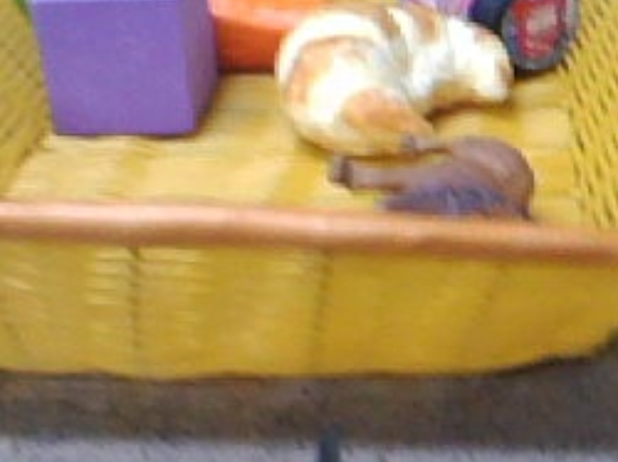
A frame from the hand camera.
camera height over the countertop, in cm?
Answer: 18.7 centimetres
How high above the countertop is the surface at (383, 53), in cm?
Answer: 4.3 centimetres
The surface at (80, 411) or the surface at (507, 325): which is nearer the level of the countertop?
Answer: the surface at (80, 411)
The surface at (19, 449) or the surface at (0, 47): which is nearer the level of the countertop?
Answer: the surface at (19, 449)
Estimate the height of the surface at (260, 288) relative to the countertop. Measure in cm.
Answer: 5.1 centimetres
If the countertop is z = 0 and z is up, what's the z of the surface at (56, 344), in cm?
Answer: 2.9 centimetres
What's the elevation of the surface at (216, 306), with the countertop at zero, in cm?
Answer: 4.4 centimetres
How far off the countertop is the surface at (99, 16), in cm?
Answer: 6.0 centimetres
